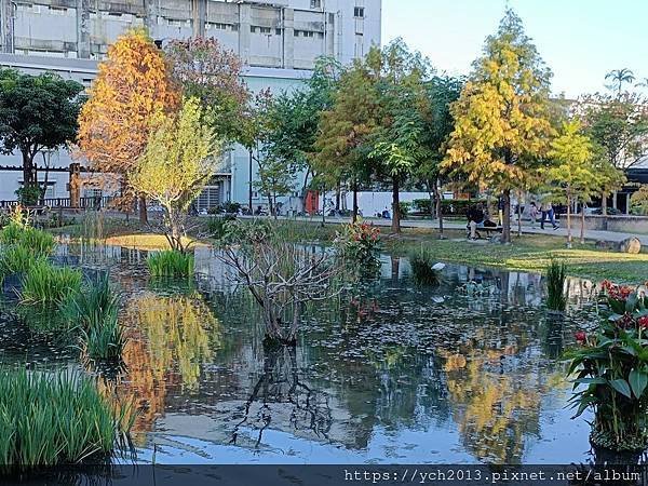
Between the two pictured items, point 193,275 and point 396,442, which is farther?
point 193,275

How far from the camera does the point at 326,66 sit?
3738cm

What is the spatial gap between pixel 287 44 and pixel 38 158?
847 inches

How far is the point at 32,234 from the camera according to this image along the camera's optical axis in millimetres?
17078

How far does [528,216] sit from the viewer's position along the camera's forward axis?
43.5 m

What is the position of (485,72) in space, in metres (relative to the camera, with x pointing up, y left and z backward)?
(5.16, -4.90, -24.91)

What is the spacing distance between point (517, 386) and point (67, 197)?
49900mm

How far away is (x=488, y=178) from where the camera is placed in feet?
81.7

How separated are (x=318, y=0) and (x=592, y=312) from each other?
5980 centimetres

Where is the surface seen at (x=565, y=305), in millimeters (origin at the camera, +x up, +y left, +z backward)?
(-952, -3701, -12578)

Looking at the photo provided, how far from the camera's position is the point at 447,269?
1900 centimetres

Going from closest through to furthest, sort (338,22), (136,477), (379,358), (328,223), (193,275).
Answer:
1. (136,477)
2. (379,358)
3. (193,275)
4. (328,223)
5. (338,22)

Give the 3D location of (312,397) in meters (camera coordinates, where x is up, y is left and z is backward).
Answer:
(-1.36, 0.10, -7.20)

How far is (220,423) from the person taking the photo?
6.37m

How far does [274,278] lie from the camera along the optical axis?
10.9 m

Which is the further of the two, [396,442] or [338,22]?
[338,22]

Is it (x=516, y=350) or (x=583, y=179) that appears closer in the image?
(x=516, y=350)

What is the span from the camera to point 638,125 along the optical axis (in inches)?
1513

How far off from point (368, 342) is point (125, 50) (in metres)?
22.4

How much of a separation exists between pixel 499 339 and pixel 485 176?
50.0 ft

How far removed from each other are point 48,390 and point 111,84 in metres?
25.2

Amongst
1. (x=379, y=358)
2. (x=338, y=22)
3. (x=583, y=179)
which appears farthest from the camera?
(x=338, y=22)

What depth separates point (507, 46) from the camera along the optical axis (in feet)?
81.4
